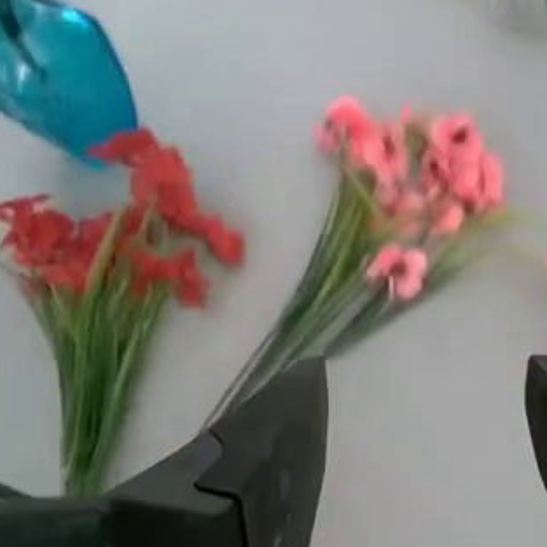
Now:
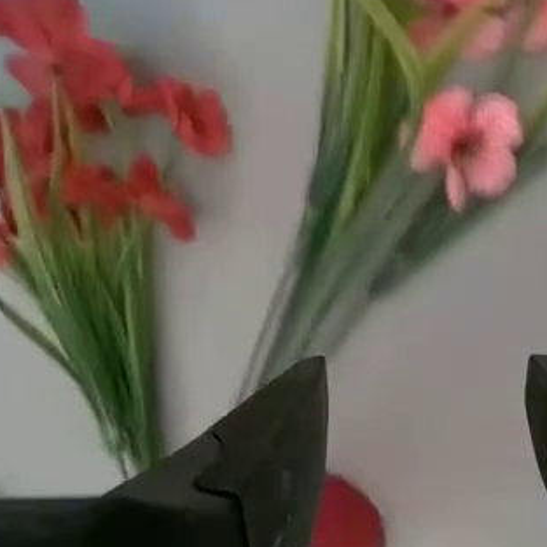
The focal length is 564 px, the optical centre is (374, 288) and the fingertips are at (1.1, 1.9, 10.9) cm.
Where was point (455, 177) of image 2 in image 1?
[392, 283]
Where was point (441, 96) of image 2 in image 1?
[387, 245]
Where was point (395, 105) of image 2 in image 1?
[362, 245]
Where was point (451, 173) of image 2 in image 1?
[391, 280]
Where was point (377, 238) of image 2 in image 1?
[338, 316]
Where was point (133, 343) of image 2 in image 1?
[122, 376]
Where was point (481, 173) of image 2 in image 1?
[404, 285]
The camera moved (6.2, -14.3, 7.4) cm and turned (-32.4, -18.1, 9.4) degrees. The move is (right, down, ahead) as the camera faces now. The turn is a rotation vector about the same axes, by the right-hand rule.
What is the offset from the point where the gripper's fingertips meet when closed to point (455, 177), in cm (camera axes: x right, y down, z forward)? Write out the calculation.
Match in image 1: (392, 283)
Lens distortion: small
Corrected for the turn = (392, 283) rotated by (32.4, 18.1, -9.4) degrees = (573, -115)
Parallax in y = -115 - 177 = -292 px
Pixels from centre = -115 - 288 = -403 px
Depth = (focal length × move down - pixels from centre × move ahead) / parallax = (564 × (-14.3) - (-403) × 7.4) / (-292) = (-8065.2 - (-2982.2)) / (-292) = -5083 / (-292) = 17.4 cm
Right of the camera = (x - centre x) × depth / focal length = (455 - 374) × 17.4 / 564 = 2.5 cm
Down from the camera = (y - centre y) × depth / focal length = (177 - 288) × 17.4 / 564 = -3.4 cm
From the fingertips = (right, down, depth) - fingertips = (2.5, -3.4, 17.4) - (1.1, 1.9, 10.9) = (1.4, -5.3, 6.5) cm
Between the fingers? no
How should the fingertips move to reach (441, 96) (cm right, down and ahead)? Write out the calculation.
Match in image 1: (387, 245)
Lens distortion: small
Corrected for the turn = (387, 245) rotated by (32.4, 18.1, -9.4) degrees = (563, -173)
Parallax in y = -173 - 96 = -269 px
Pixels from centre = -173 - 288 = -461 px
Depth = (focal length × move down - pixels from centre × move ahead) / parallax = (564 × (-14.3) - (-461) × 7.4) / (-269) = (-8065.2 - (-3411.4)) / (-269) = -4653.8 / (-269) = 17.3 cm
Right of the camera = (x - centre x) × depth / focal length = (441 - 374) × 17.3 / 564 = 2.1 cm
Down from the camera = (y - centre y) × depth / focal length = (96 - 288) × 17.3 / 564 = -5.9 cm
From the fingertips = (right, down, depth) - fingertips = (2.1, -5.9, 17.3) - (1.1, 1.9, 10.9) = (1.0, -7.8, 6.4) cm
Between the fingers? no
